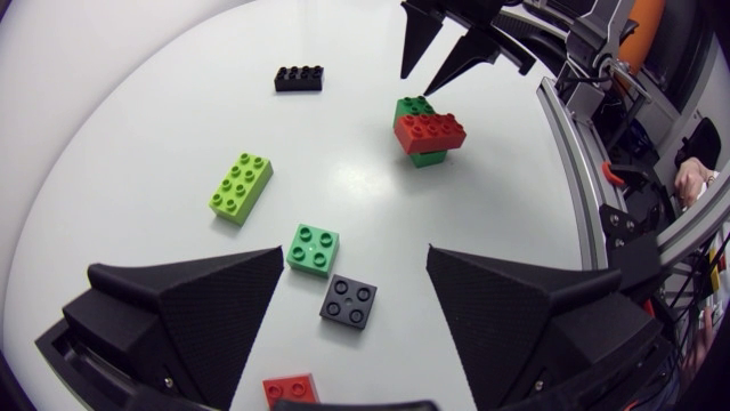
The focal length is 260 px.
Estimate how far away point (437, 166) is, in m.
0.253
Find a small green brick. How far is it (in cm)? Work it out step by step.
Location: (313, 248)
Opposite edges: (291, 244), (335, 257)
Apparent span = sqrt((335 - 291)^2 + (257 - 244)^2) = 46 px
True span: about 3.3 cm
Depth = focal length * true span / apparent span = 260 * 3.3 / 46 = 18.7 cm
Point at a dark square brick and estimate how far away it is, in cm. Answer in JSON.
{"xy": [349, 301], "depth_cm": 16.1}
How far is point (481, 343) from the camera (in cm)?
6.3
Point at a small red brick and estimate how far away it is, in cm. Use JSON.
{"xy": [289, 392], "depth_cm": 12.2}
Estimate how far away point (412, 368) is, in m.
0.148
